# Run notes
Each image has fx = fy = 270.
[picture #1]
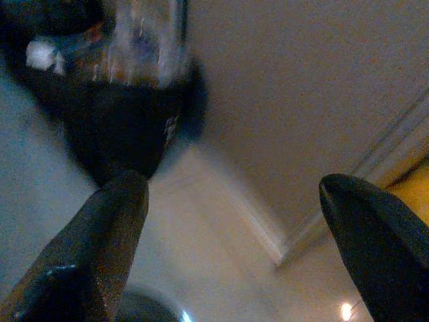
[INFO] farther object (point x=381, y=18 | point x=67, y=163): Point x=67, y=163
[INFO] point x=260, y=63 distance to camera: 23.0 inches
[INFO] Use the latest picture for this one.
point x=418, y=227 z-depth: 2.5 inches
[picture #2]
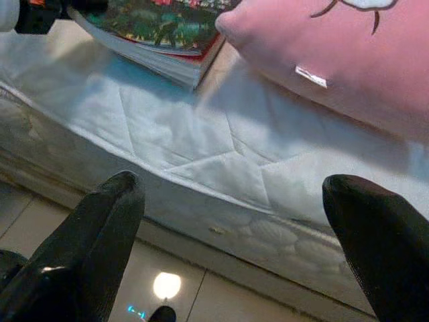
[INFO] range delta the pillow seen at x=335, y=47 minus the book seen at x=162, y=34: -2.2 inches
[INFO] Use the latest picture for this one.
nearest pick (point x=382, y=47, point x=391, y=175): Point x=382, y=47
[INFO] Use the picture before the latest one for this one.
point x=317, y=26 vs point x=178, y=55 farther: Point x=178, y=55
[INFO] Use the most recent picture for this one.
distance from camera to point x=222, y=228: 16.8 inches
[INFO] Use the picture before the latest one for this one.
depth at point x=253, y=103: 25.7 inches
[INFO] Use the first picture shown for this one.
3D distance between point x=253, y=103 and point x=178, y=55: 8.7 inches
